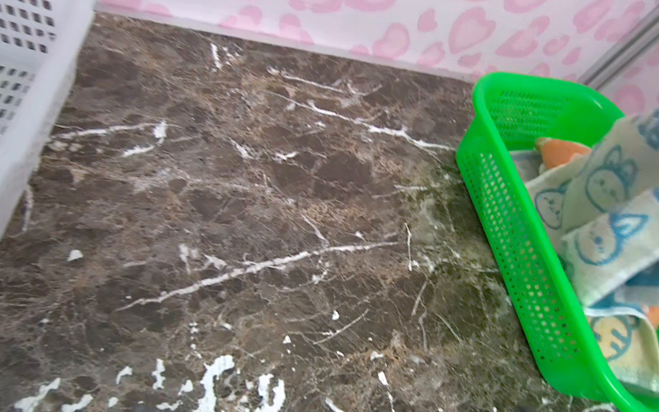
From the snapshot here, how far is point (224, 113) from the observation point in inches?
16.67

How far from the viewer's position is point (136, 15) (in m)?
0.454

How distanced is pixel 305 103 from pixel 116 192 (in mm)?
238

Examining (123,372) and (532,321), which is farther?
(532,321)

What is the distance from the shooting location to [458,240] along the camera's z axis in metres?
0.445

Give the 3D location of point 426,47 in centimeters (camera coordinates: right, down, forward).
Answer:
(15.3, -23.5, 59.3)

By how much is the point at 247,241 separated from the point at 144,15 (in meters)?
0.310

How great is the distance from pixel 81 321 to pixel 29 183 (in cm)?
12.8

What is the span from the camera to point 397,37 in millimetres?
573

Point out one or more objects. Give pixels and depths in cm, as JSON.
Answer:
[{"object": "marble worktop", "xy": [214, 230], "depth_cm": 35.4}]

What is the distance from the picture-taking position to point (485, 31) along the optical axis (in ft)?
1.926

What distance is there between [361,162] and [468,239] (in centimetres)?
15.8

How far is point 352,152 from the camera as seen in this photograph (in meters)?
0.457

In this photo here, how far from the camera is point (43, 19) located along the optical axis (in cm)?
34.6

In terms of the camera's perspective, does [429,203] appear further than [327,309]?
Yes

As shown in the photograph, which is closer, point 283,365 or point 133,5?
point 283,365

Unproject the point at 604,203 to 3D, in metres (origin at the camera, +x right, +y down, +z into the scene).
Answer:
(0.268, -0.002, 0.360)

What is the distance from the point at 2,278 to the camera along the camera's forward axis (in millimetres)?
281
